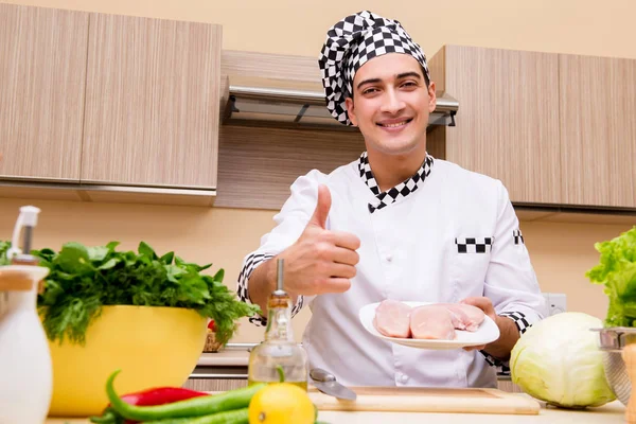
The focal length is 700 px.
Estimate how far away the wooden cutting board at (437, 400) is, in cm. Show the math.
Edge pixels: (312, 399), (537, 402)
Actual size ≈ 31.9 cm
Size in the image = sqrt((537 - 312)^2 + (402 - 399)^2) = 225 px
Depth = focal length * actual size / size in the image = 700 * 31.9 / 225 = 99.2 cm
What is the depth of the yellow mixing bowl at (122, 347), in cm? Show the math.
Edge pixels: (49, 346), (204, 346)
Actual size ≈ 18.0 cm
Size in the image = 204 - 49 = 155 px
Depth = focal length * actual size / size in the image = 700 * 18.0 / 155 = 81.3 cm
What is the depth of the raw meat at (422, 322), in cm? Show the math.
Edge pixels: (374, 316), (482, 322)
Actual size ≈ 18.8 cm
Size in the image = sqrt((482 - 374)^2 + (322 - 316)^2) = 108 px
Depth = focal length * actual size / size in the image = 700 * 18.8 / 108 = 121.9 cm
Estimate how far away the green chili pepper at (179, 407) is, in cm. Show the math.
Edge pixels: (106, 394), (247, 407)
Actual size ≈ 14.3 cm
Size in the image = sqrt((247 - 106)^2 + (407 - 394)^2) = 142 px
Depth = focal length * actual size / size in the image = 700 * 14.3 / 142 = 70.5 cm
